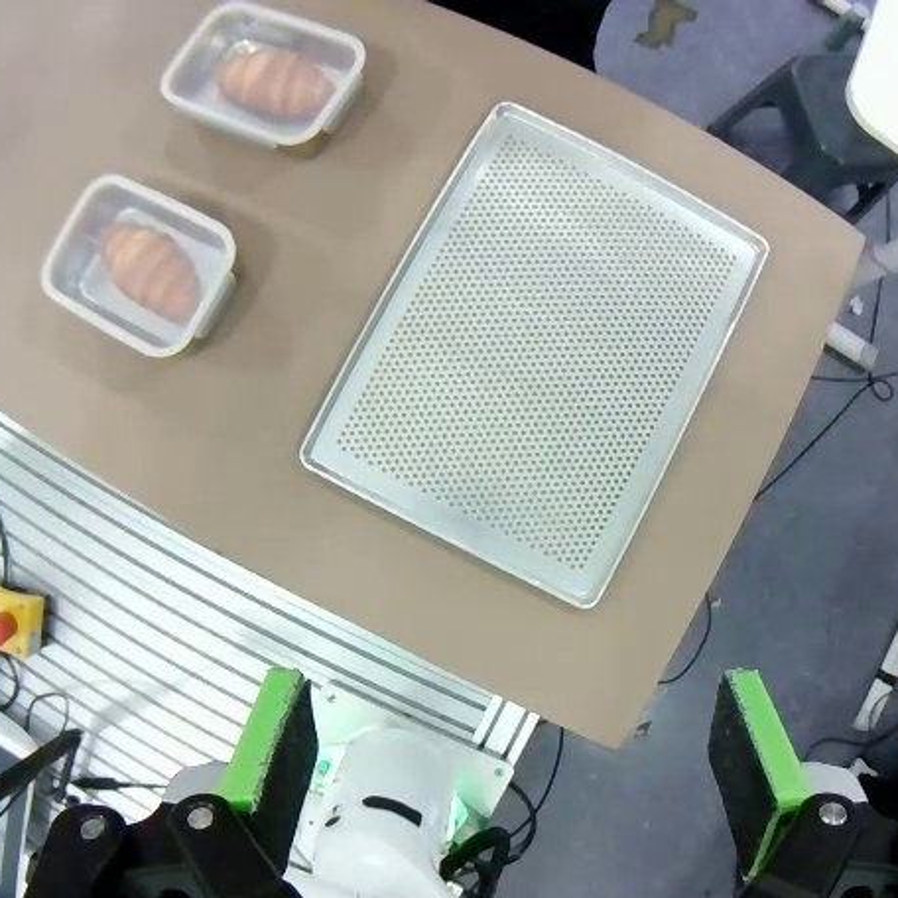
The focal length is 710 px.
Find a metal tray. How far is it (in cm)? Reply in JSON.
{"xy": [540, 355], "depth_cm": 65.0}
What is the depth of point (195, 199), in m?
0.626
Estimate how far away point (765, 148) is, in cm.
152.4
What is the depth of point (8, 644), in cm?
67.7
